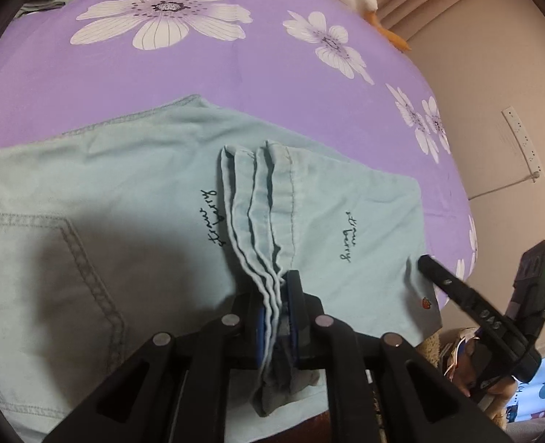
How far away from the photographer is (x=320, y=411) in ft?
0.352

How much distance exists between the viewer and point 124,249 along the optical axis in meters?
0.084

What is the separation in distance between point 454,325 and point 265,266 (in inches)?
57.61

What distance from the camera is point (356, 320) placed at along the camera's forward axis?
0.138 meters

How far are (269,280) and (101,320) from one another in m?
0.083

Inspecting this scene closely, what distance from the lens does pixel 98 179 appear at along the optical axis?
8.2 centimetres

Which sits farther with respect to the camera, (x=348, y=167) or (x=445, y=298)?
(x=445, y=298)

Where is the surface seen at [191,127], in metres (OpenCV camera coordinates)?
(-0.048, -0.055, 0.116)

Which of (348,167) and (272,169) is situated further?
(348,167)

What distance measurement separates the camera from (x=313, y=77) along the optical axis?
9.56 inches

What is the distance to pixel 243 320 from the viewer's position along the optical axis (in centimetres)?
8.0

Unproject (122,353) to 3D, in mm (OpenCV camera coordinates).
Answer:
(-65, 57, 68)

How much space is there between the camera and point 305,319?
8.0 centimetres

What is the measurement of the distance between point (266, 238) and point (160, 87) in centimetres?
13.3

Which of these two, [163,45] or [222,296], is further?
[163,45]

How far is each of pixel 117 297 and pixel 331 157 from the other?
6.68 inches

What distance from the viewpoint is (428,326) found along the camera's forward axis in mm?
162

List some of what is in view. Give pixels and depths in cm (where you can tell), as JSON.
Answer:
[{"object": "power strip", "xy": [522, 144]}, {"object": "purple flowered bedsheet", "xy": [168, 85], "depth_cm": 13.0}]
